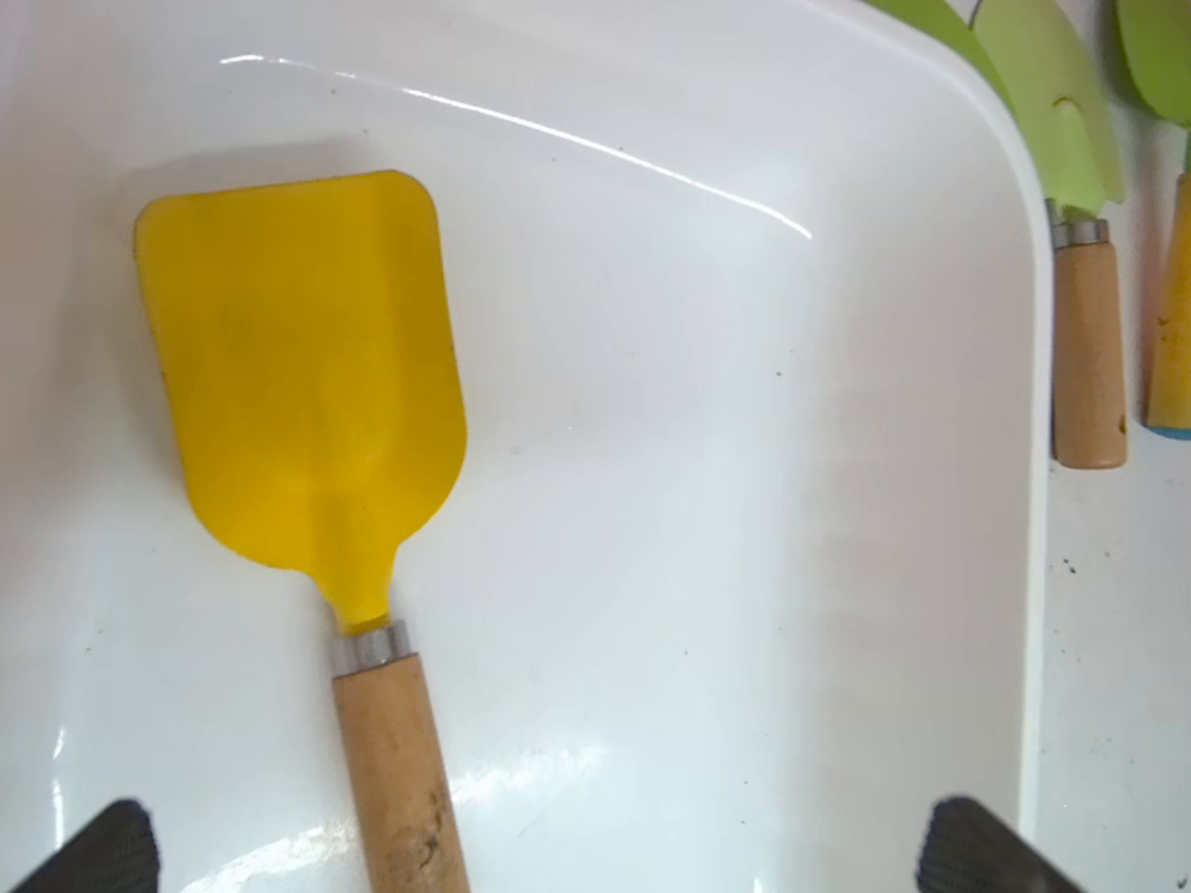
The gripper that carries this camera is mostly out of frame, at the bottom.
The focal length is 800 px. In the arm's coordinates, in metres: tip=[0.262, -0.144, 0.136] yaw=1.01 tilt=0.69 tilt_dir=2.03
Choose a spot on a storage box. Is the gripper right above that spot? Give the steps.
Storage box: at (818, 459)
Spot straight below the gripper: (368, 675)
Error right in the image ≈ 0.144 m
Error up in the image ≈ 0.048 m
Image right, in the arm's axes = (cos(yaw), sin(yaw)) = (cos(1.01), sin(1.01)) = (0.532, 0.847)
Image up, in the arm's axes = (-sin(yaw), cos(yaw)) = (-0.847, 0.532)
Move = error right · image right + error up · image up = 0.144 · (0.532, 0.847) + 0.048 · (-0.847, 0.532) = (0.036, 0.148) m
Target = tip + move = (0.262, -0.144) + (0.036, 0.148) = (0.298, 0.004) m
Distance to move = √(0.036² + 0.148²) = 0.152 m
Lined up (within 0.02 m)? 0.152 ≥ 0.02, so no
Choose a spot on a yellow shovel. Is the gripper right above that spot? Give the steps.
Yellow shovel: at (303, 363)
Spot straight below the gripper: (368, 675)
Error right in the image ≈ -0.017 m
Error up in the image ≈ 0.066 m
Image right, in the arm's axes = (cos(yaw), sin(yaw)) = (cos(1.01), sin(1.01)) = (0.532, 0.847)
Image up, in the arm's axes = (-sin(yaw), cos(yaw)) = (-0.847, 0.532)
Move = error right · image right + error up · image up = -0.017 · (0.532, 0.847) + 0.066 · (-0.847, 0.532) = (-0.065, 0.021) m
Target = tip + move = (0.262, -0.144) + (-0.065, 0.021) = (0.197, -0.123) m
Distance to move = √((-0.065)² + 0.021²) = 0.068 m
Lined up (within 0.02 m)? 0.068 ≥ 0.02, so no
